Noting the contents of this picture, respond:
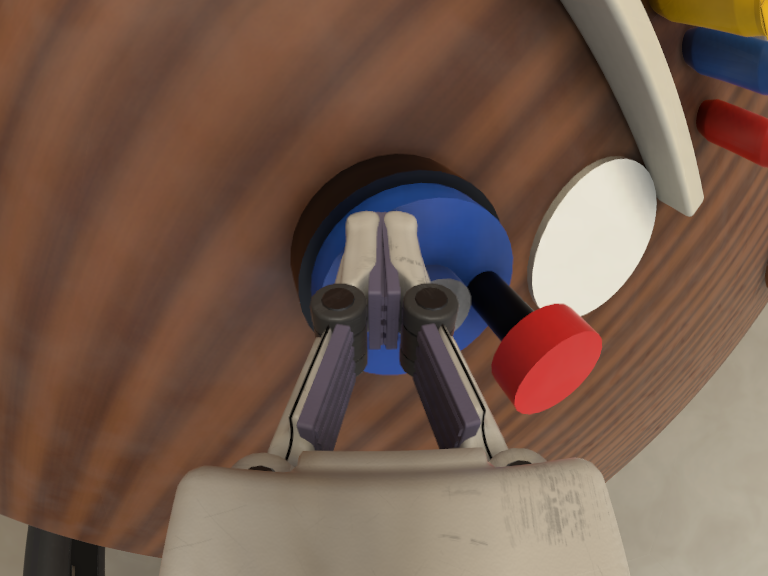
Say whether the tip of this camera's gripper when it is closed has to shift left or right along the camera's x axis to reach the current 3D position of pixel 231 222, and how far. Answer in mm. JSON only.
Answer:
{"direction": "left", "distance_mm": 72}

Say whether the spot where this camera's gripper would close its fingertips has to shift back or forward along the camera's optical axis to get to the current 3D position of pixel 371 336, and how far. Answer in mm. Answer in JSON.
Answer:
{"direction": "back", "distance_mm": 19}

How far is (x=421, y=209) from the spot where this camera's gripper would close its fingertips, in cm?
3.2

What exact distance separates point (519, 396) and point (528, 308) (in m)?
0.041

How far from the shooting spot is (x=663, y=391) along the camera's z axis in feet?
1.893

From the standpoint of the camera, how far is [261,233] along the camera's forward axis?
0.606ft

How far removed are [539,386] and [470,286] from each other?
0.201ft

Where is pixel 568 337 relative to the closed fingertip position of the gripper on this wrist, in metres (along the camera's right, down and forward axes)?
(0.066, 0.027, -0.009)

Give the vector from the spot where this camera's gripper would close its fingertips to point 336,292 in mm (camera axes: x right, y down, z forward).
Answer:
(-12, 10, -33)

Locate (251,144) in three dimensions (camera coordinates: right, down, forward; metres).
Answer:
(-0.059, -0.063, 0.159)

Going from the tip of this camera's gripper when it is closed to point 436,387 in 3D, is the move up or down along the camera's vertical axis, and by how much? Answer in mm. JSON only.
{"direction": "down", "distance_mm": 33}

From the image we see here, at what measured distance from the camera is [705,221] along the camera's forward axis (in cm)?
32.6

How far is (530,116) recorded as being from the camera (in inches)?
7.70

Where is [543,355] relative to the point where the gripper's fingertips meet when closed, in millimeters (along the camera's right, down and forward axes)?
(56, 33, -8)

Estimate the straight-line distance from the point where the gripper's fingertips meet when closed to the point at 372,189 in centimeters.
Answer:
4.1

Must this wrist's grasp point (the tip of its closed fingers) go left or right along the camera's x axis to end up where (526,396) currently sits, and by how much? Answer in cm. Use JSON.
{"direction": "right", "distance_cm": 5.5}

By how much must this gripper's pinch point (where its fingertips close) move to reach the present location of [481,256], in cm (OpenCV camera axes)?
(4.6, -0.5, 4.2)

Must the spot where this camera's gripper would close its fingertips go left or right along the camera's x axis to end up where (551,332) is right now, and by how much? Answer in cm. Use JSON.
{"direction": "right", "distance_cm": 6.1}

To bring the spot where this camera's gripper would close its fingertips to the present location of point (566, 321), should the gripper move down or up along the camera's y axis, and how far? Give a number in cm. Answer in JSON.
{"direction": "down", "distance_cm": 2.2}

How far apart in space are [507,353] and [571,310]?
32 millimetres
